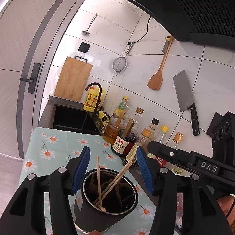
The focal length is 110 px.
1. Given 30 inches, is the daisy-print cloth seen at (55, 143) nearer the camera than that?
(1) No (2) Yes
2
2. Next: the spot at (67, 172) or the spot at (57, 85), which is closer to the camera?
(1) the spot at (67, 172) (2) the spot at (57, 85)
1
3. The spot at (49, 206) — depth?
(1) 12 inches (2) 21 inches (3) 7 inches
3
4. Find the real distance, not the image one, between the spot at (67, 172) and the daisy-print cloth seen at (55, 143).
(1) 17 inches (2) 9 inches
1
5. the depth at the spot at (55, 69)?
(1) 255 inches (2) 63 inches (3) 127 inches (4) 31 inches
4
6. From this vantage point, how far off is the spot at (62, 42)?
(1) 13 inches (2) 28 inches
2
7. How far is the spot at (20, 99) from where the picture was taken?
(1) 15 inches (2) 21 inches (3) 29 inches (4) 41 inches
3
